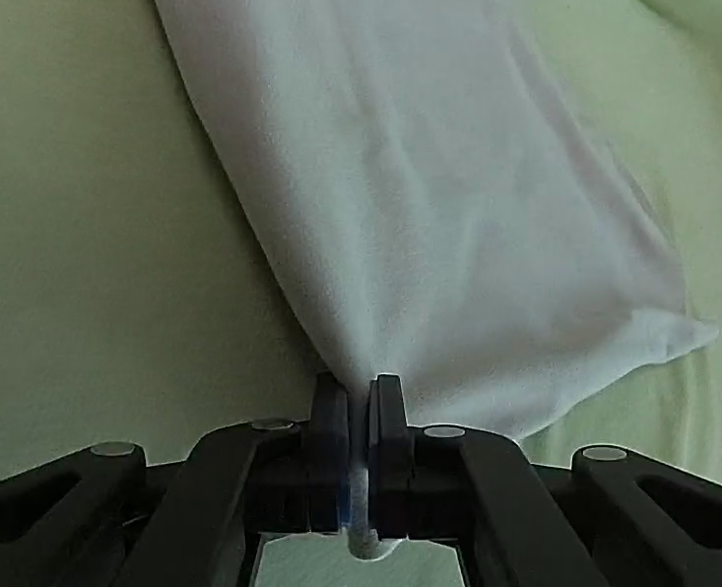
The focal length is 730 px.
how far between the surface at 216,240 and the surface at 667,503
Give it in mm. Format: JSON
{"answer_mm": 117}
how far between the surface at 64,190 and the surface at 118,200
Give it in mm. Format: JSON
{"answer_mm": 13}
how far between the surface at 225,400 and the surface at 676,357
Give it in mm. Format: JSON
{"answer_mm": 230}
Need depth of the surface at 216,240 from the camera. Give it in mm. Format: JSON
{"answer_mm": 167}
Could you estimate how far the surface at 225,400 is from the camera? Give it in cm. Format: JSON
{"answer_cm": 16.4}
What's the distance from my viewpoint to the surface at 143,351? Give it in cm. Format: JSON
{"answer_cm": 15.4}
